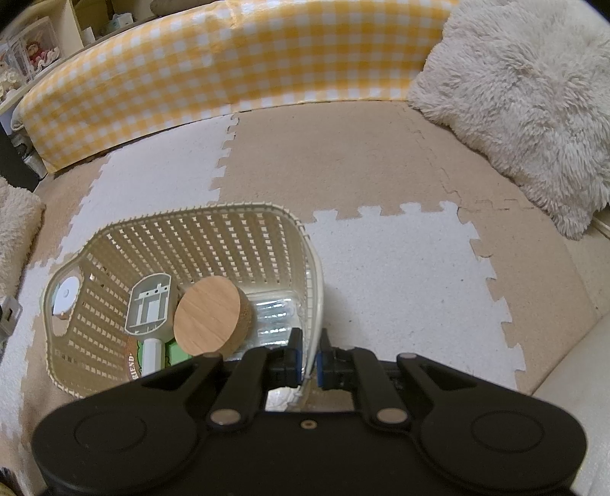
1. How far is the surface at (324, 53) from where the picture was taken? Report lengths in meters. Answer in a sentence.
The distance between the lens and the surface at (324, 53) is 0.363 meters.
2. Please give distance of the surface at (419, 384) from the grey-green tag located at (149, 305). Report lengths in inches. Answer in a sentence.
The actual distance between the surface at (419, 384) and the grey-green tag located at (149, 305) is close to 8.9 inches.
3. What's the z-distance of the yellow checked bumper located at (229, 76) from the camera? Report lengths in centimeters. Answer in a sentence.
In this image, the depth of the yellow checked bumper located at (229, 76) is roughly 38.2 centimeters.
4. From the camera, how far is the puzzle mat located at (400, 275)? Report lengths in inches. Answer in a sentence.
Seen from the camera, the puzzle mat located at (400, 275) lies at a depth of 9.7 inches.
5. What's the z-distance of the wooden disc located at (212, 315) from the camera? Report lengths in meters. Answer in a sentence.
The distance from the camera to the wooden disc located at (212, 315) is 0.199 meters.
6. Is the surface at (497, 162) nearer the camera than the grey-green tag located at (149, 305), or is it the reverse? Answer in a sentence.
Between the surface at (497, 162) and the grey-green tag located at (149, 305), the one more in the foreground is the grey-green tag located at (149, 305).
